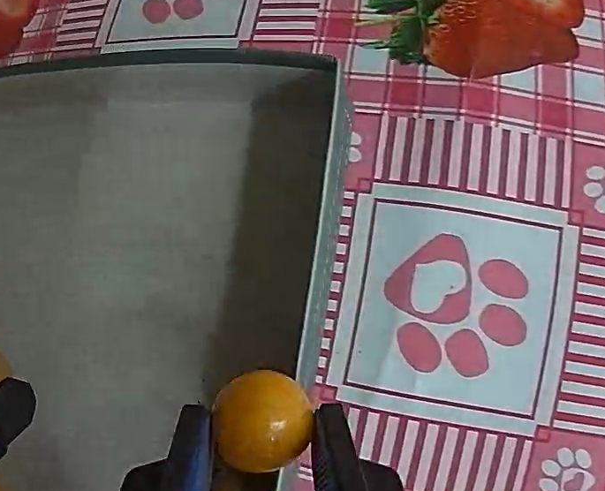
- Which is at less depth: the spot at pixel (8, 398) or the spot at pixel (275, 443)?
= spot at pixel (275, 443)
- Which is at less depth: the spot at pixel (555, 290) or the spot at pixel (176, 240)?
= spot at pixel (555, 290)
- Which is at less depth: the spot at pixel (381, 439) or the spot at pixel (182, 112)?
= spot at pixel (381, 439)
- Camera distance of the spot at pixel (104, 457) in millimeters? Number only.
= 185
- What distance separates the spot at pixel (381, 439) from the spot at pixel (275, 443) in millimeters? Number only.
= 70
